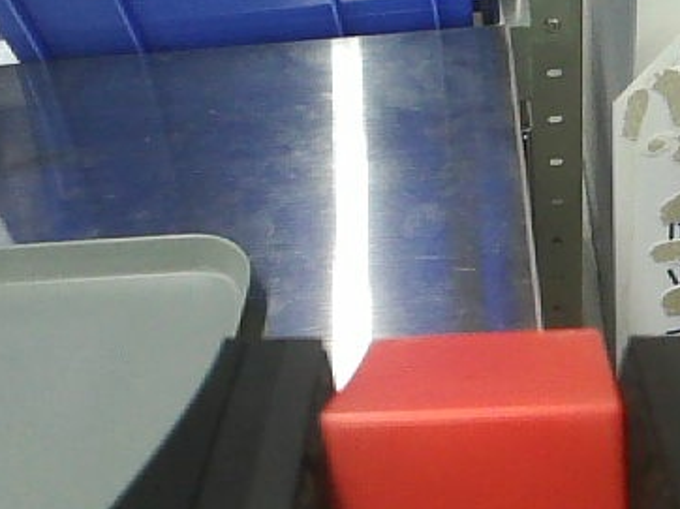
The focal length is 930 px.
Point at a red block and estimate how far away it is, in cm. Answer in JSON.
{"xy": [478, 451], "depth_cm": 9.7}
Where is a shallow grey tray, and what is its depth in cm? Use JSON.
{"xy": [38, 367], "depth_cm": 39.0}
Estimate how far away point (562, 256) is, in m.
0.917
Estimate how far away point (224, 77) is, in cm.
56.1
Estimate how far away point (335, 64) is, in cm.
56.1
